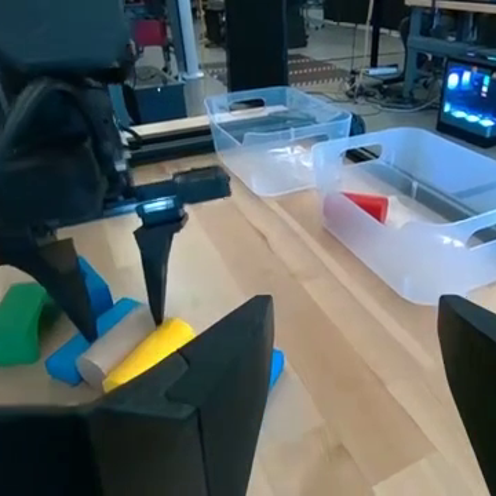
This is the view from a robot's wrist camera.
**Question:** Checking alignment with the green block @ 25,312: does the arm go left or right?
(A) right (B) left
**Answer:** B

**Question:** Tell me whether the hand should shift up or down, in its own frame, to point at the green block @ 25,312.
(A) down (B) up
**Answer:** A

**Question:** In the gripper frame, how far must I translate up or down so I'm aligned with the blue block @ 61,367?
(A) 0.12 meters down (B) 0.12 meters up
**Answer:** A

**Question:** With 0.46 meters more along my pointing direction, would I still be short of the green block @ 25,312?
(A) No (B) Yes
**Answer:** A

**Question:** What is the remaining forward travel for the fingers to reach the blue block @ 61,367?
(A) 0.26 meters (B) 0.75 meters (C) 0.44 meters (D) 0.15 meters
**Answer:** D

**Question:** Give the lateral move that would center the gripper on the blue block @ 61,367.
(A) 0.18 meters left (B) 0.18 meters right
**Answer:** A

